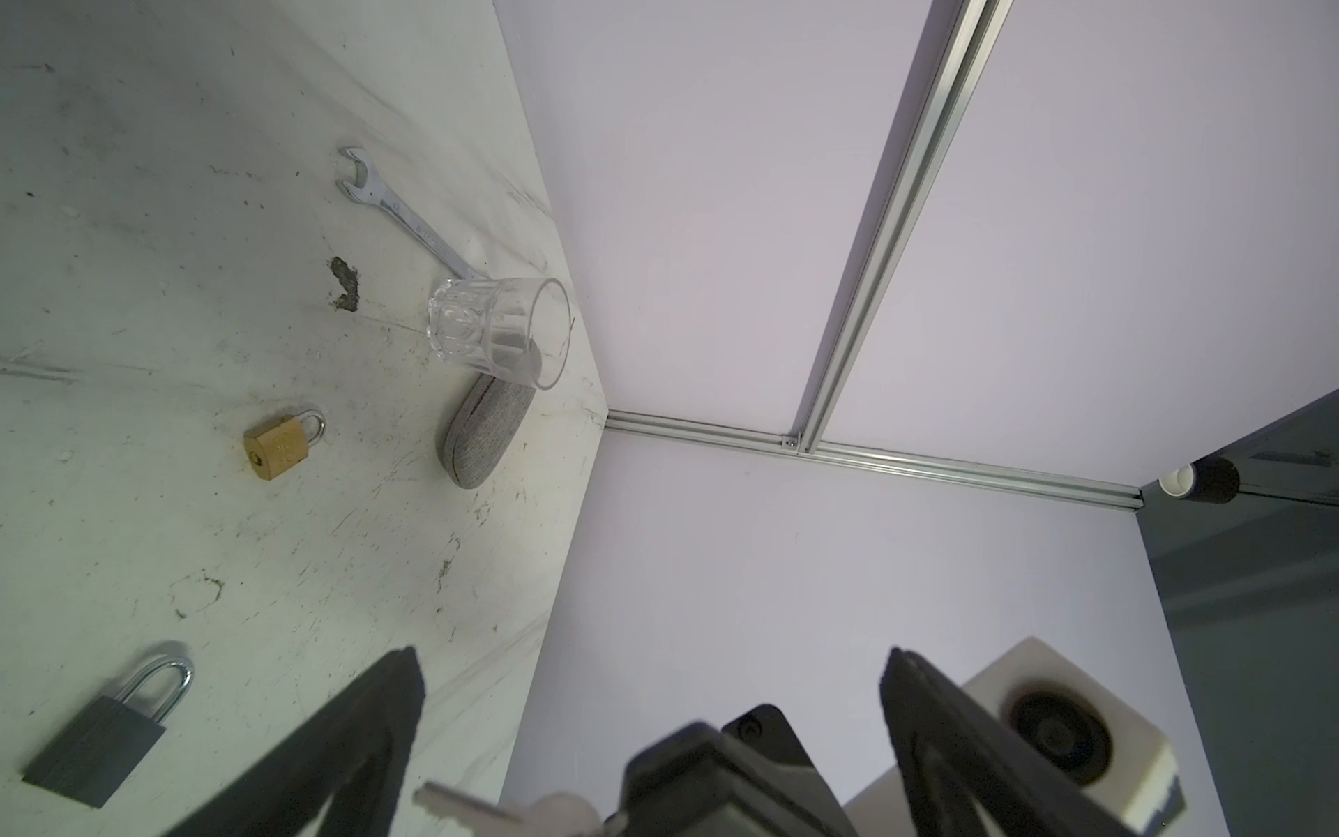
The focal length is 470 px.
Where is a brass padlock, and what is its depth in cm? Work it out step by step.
Pixel: (281, 443)
Opposite edges: (249, 460), (325, 425)
Span in pixels = √((325 - 249)² + (460 - 425)²) = 84 px
Physical span ≈ 4.4 cm
Distance from the camera = focal length × physical span / span in pixels = 470 × 4.4 / 84 = 24.6 cm
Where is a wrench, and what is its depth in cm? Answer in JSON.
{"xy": [369, 193], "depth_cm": 29.2}
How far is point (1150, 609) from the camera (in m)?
0.739
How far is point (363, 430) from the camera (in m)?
0.318
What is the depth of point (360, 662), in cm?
34.2
